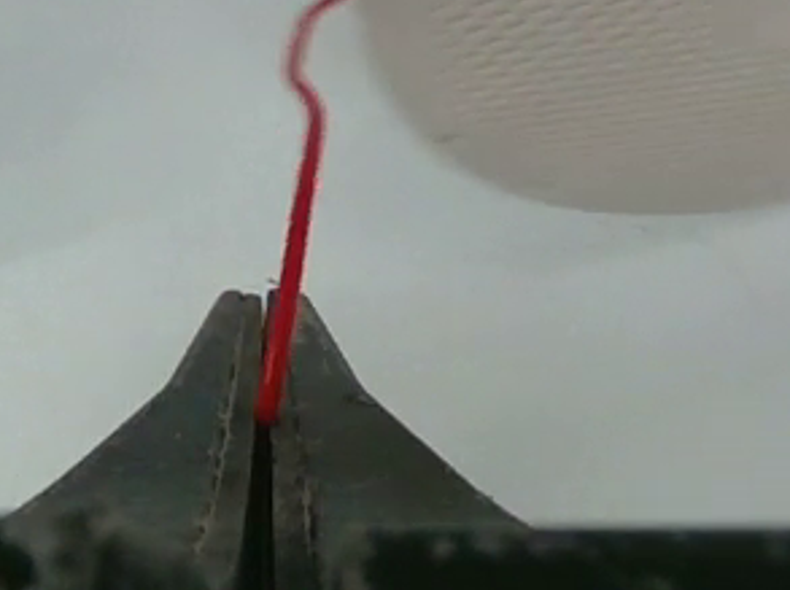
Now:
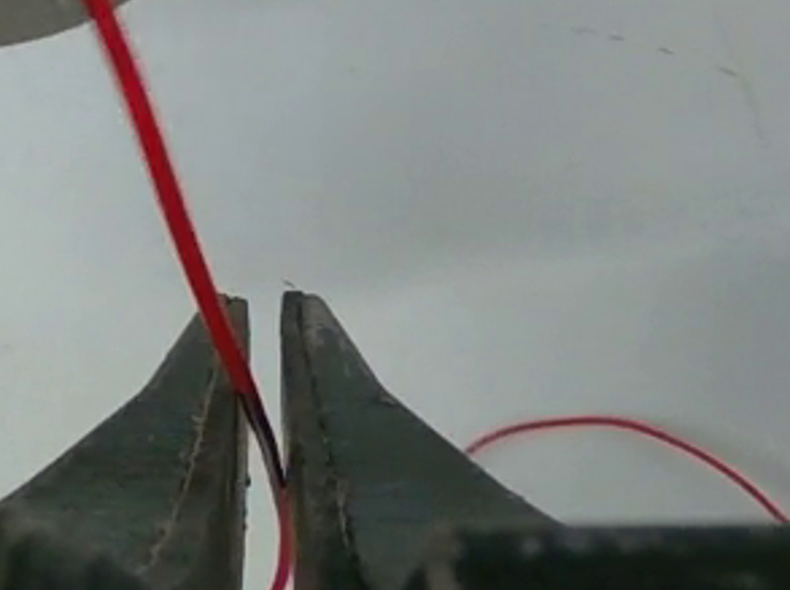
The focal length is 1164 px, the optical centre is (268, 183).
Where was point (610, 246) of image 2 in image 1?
[655, 414]
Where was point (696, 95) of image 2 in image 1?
[686, 267]
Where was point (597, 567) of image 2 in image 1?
on the gripper
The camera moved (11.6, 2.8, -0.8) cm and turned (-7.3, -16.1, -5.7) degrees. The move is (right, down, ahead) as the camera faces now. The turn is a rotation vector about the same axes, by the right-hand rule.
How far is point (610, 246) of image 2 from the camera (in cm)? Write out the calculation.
Match in image 1: (655, 414)
Lens distortion: small
With the camera's turn undone = (655, 414) rotated by (7.3, 16.1, 5.7) degrees = (1032, 344)
Parallax in x = 1032 - 610 = 422 px
Pixels from centre = 1032 - 268 = 764 px
Depth = (focal length × move right - pixels from centre × move ahead) / parallax = (1164 × 11.6 - 764 × (-0.8)) / 422 = (13502.4 - (-611.2)) / 422 = 14113.6 / 422 = 33.4 cm
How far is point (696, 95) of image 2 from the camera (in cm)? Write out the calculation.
Match in image 1: (686, 267)
Lens distortion: small
With the camera's turn undone = (686, 267) rotated by (7.3, 16.1, 5.7) degrees = (1101, 185)
Parallax in x = 1101 - 696 = 405 px
Pixels from centre = 1101 - 268 = 833 px
Depth = (focal length × move right - pixels from centre × move ahead) / parallax = (1164 × 11.6 - 833 × (-0.8)) / 405 = (13502.4 - (-666.4)) / 405 = 14168.8 / 405 = 35.0 cm
